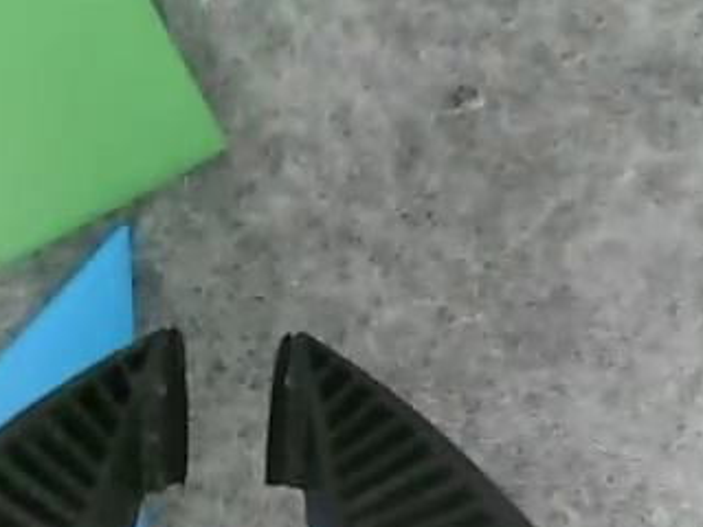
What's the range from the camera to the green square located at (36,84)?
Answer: 4.8 in
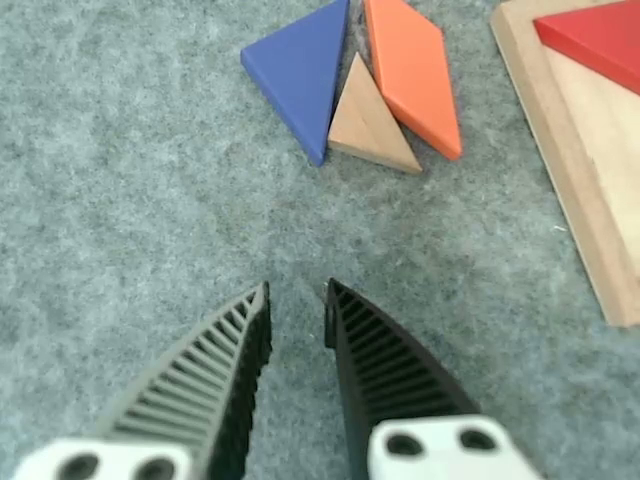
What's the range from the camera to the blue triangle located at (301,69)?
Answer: 6.2 in
